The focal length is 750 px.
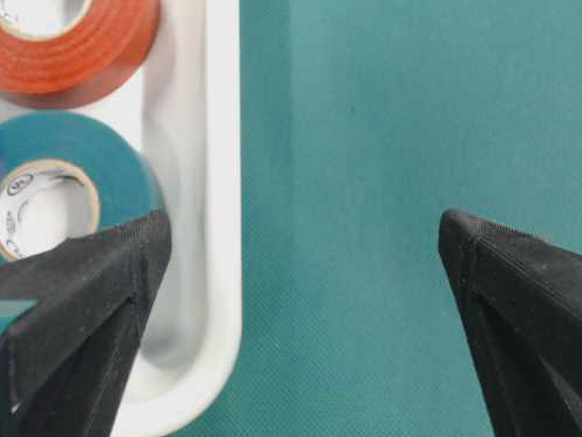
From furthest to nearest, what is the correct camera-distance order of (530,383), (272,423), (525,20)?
(525,20) → (272,423) → (530,383)

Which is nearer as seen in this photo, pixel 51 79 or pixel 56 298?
pixel 56 298

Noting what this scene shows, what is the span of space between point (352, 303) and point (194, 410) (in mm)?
68

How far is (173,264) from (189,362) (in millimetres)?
51

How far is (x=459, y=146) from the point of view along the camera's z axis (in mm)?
257

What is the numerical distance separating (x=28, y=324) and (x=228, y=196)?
0.404 feet

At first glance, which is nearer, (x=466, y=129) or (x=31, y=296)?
(x=31, y=296)

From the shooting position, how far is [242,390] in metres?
0.244

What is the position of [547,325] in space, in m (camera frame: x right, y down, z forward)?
(0.038, 0.016, 0.111)

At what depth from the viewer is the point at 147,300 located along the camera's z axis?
151 mm

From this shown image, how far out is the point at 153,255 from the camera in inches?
6.00

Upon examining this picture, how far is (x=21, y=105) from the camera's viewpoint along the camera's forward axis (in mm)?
262

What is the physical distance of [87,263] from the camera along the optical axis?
0.122 meters

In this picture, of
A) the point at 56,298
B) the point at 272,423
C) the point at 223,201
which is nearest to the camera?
the point at 56,298

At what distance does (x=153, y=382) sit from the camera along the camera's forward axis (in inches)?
8.76

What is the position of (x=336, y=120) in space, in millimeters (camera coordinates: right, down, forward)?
(16, -34, 261)

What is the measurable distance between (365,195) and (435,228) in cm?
2.6

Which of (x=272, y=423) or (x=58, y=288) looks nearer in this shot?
(x=58, y=288)

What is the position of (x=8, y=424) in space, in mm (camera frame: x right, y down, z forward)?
(-35, 26, 92)

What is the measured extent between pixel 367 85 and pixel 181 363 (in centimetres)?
11.5

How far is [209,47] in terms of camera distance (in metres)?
0.225

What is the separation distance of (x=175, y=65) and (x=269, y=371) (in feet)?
0.370

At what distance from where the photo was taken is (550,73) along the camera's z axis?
26.0 cm
